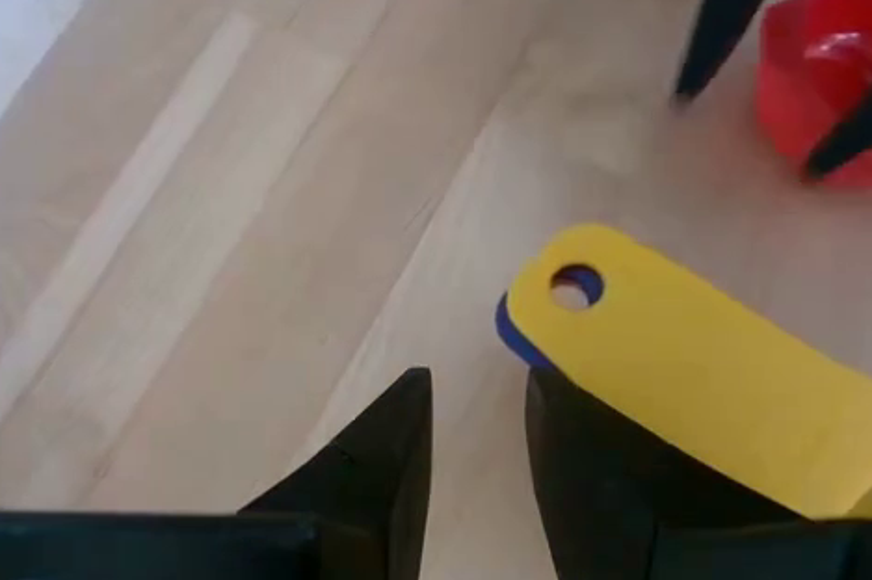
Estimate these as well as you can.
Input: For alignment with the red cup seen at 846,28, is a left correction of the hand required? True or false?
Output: False
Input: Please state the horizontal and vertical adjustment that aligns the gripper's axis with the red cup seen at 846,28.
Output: Right 11.0 cm and up 6.6 cm
